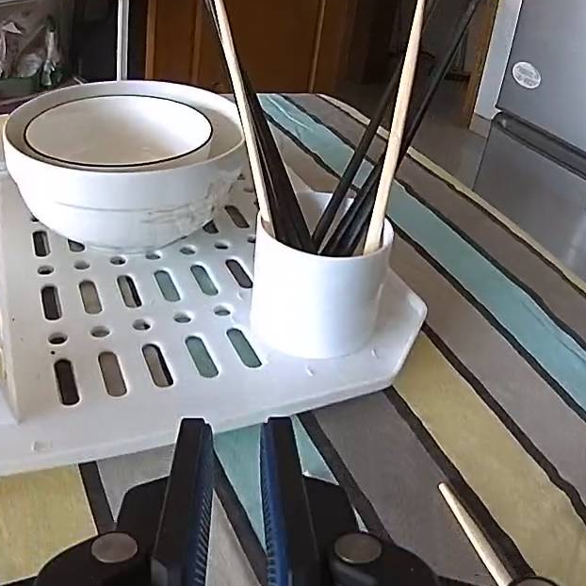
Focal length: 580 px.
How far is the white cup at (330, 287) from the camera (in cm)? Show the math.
Physical span ≈ 6.2 cm
Opposite edges: (254, 281), (380, 292)
Span in the image = √((380 − 254)² + (292 − 281)²) = 126 px
Distance = focal length × physical span ÷ span in the image = 580 × 6.2 ÷ 126 = 28.5 cm
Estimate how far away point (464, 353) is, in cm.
32.1
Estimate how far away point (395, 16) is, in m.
3.162
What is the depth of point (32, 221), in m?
0.386
